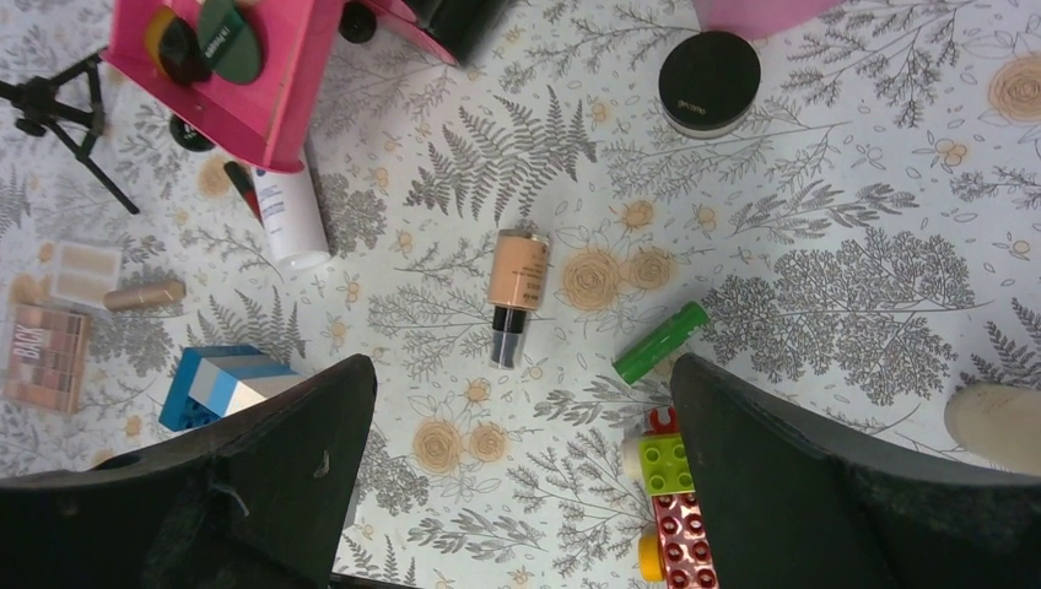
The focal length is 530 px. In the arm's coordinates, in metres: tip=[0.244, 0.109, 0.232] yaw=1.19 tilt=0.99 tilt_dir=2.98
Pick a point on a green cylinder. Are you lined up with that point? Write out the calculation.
Green cylinder: at (670, 334)
Spot straight below the gripper: (626, 354)
Error right in the image ~ 0.029 m
Error up in the image ~ 0.013 m
Image right, in the arm's axes = (cos(yaw), sin(yaw)) = (cos(1.19), sin(1.19)) = (0.372, 0.928)
Image up, in the arm's axes = (-sin(yaw), cos(yaw)) = (-0.928, 0.372)
Move = error right * image right + error up * image up = 0.029 * (0.372, 0.928) + 0.013 * (-0.928, 0.372) = (-0.001, 0.032) m
Target = tip + move = (0.244, 0.109) + (-0.001, 0.032) = (0.243, 0.141) m
Length of the move = sqrt((-0.001)**2 + 0.032**2) = 0.032 m
Lined up (within 0.02 m)? 0.032 >= 0.02, so no
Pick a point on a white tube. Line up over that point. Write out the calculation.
White tube: at (287, 201)
Spot straight below the gripper: (626, 354)
Error right in the image ~ -0.255 m
Error up in the image ~ 0.119 m
Image right, in the arm's axes = (cos(yaw), sin(yaw)) = (cos(1.19), sin(1.19)) = (0.372, 0.928)
Image up, in the arm's axes = (-sin(yaw), cos(yaw)) = (-0.928, 0.372)
Move = error right * image right + error up * image up = -0.255 * (0.372, 0.928) + 0.119 * (-0.928, 0.372) = (-0.205, -0.192) m
Target = tip + move = (0.244, 0.109) + (-0.205, -0.192) = (0.039, -0.083) m
Length of the move = sqrt((-0.205)**2 + (-0.192)**2) = 0.281 m
Lined up to begin with (within 0.02 m)? 0.281 >= 0.02, so no
